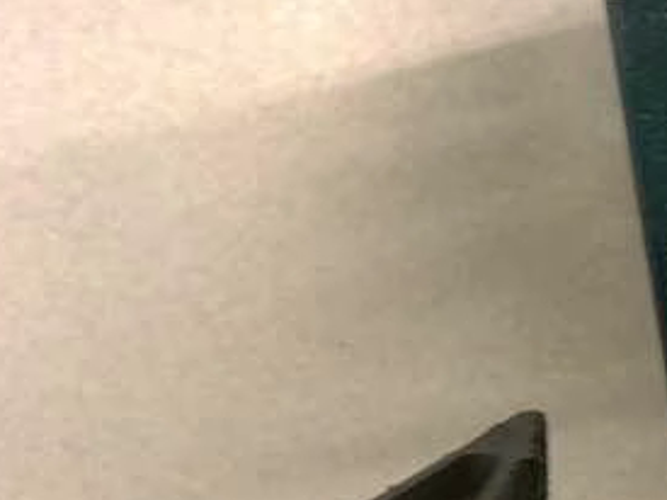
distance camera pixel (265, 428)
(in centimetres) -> 21.6 centimetres
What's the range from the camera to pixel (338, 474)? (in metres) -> 0.216 metres
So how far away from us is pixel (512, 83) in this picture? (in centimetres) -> 18.3 centimetres
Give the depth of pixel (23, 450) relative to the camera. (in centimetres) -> 22.7 centimetres
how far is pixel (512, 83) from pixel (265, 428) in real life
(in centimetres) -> 8.4 centimetres
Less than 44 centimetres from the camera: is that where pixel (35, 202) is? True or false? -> true
